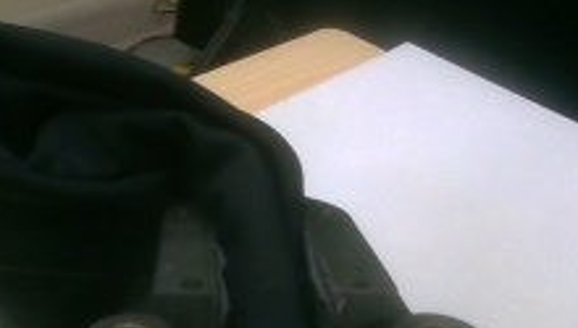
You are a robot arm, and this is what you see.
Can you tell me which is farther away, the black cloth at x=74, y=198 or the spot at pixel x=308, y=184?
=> the spot at pixel x=308, y=184
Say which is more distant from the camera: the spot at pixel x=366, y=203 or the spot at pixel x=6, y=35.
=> the spot at pixel x=366, y=203
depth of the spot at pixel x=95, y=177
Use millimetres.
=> 116 millimeters
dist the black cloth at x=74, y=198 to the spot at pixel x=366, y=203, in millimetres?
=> 350 millimeters
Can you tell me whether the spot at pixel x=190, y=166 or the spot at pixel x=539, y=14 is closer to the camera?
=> the spot at pixel x=190, y=166
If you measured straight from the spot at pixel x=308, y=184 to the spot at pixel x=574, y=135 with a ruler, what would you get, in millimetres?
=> 273 millimeters
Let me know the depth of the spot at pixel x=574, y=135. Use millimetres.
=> 569 millimeters
